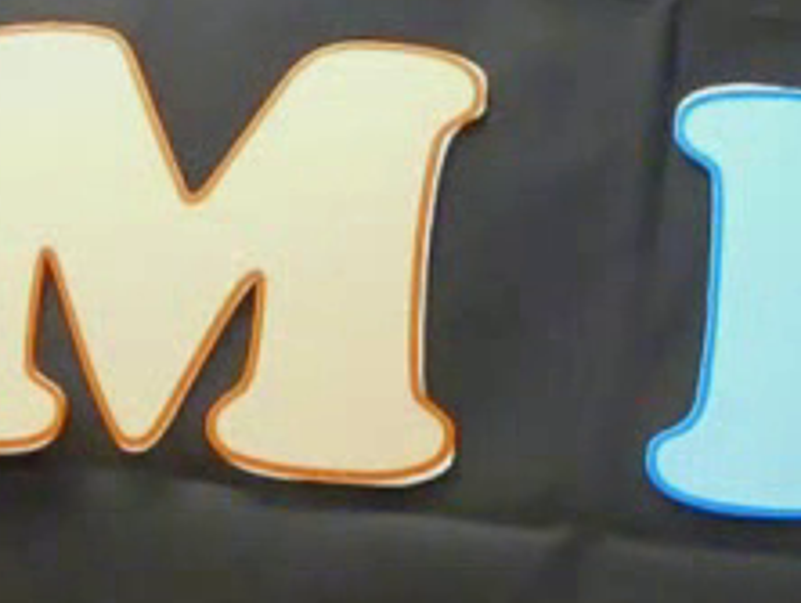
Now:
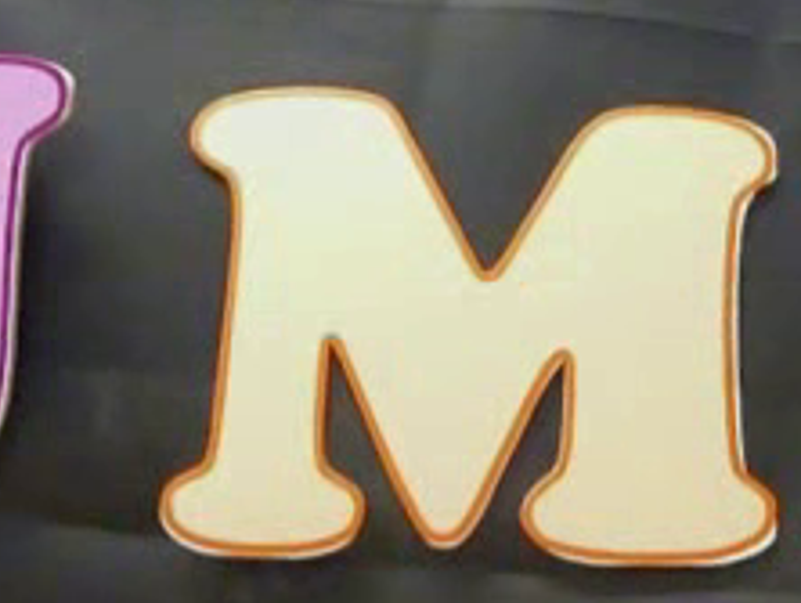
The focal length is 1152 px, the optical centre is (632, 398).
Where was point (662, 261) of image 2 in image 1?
[359, 190]
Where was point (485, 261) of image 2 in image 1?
[192, 186]
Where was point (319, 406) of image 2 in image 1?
[31, 314]
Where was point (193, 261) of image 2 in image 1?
out of view
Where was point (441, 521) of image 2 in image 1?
[133, 426]
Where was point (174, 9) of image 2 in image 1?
out of view
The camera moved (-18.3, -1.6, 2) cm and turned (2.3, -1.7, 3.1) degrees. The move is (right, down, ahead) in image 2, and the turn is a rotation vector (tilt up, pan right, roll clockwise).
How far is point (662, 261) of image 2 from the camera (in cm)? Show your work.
In image 1: (359, 190)
Lens distortion: too large to triangulate
Depth by eye: about 71.0 cm
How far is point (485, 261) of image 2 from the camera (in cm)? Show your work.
In image 1: (192, 186)
Lens distortion: too large to triangulate
Depth by eye: about 69.9 cm
